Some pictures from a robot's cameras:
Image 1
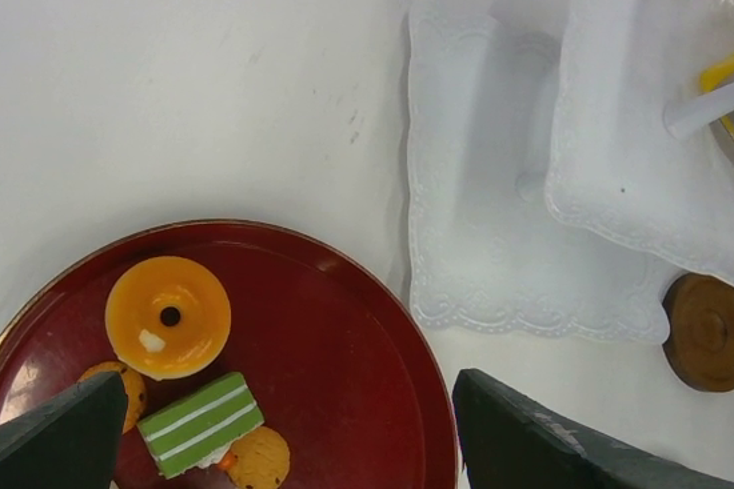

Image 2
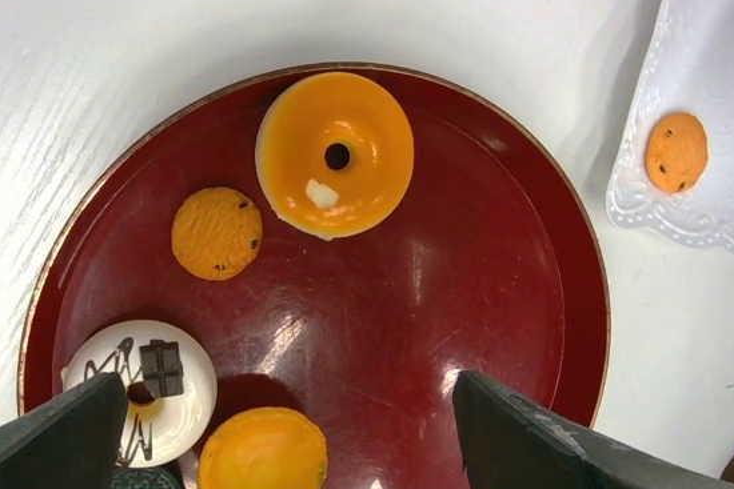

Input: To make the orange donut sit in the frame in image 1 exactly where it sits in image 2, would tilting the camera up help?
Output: No
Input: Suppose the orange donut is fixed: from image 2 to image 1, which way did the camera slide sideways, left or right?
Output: Right
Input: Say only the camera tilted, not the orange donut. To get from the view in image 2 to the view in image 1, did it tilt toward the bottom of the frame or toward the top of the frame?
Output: Toward the top of the frame
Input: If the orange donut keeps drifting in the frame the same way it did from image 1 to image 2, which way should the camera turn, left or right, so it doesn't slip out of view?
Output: Right
